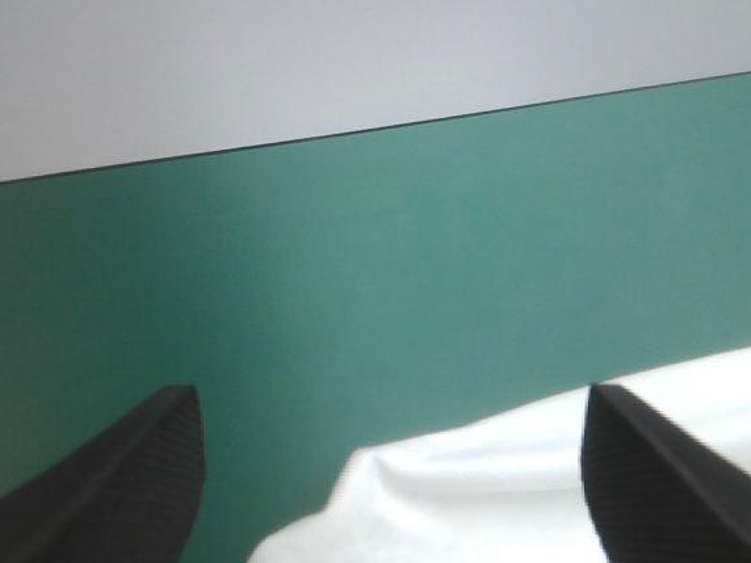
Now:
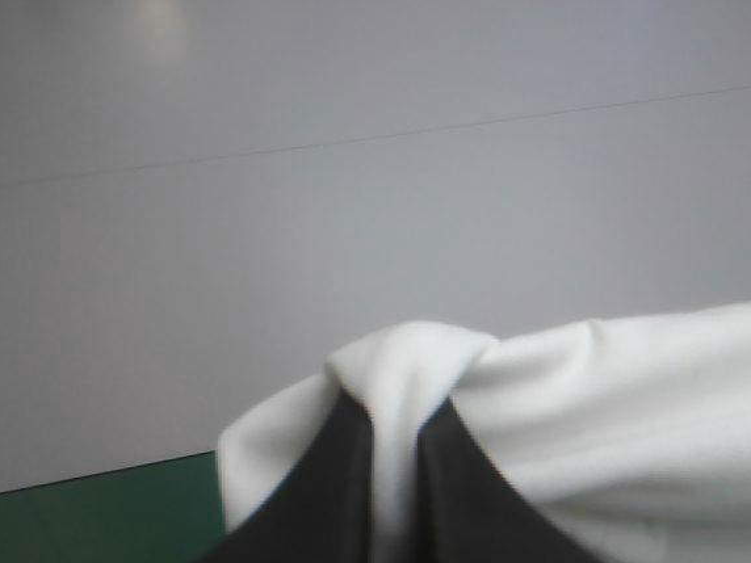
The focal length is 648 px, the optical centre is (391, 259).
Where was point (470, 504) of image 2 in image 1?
on the gripper
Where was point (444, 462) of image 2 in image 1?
on the gripper
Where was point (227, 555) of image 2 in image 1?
on the gripper
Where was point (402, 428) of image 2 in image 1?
moved
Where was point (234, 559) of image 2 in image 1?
on the gripper
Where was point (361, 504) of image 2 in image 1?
on the gripper
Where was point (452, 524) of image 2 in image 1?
on the gripper
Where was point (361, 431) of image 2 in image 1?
on the gripper
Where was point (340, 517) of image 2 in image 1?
on the gripper
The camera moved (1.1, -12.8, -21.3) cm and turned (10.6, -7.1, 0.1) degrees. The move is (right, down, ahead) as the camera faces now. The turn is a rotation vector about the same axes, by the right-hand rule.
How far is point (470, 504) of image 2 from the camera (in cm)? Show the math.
Same point in image 1: it moves with the camera, so can't triangulate
Estimated depth: about 7.8 cm
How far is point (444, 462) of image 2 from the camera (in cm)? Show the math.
Same point in image 1: it moves with the camera, so can't triangulate
Estimated depth: about 8.8 cm
